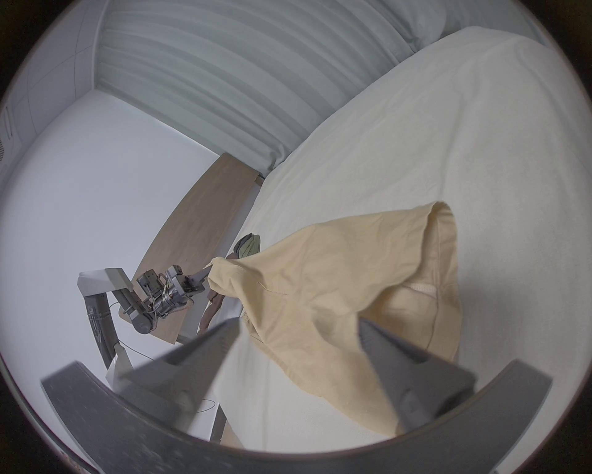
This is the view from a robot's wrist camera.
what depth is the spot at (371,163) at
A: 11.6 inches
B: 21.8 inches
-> A
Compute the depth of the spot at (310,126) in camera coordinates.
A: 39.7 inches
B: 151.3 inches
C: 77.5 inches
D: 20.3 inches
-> A
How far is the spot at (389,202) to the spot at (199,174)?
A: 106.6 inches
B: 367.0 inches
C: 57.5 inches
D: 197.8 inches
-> C
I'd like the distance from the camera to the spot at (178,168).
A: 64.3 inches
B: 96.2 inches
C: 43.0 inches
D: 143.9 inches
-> C
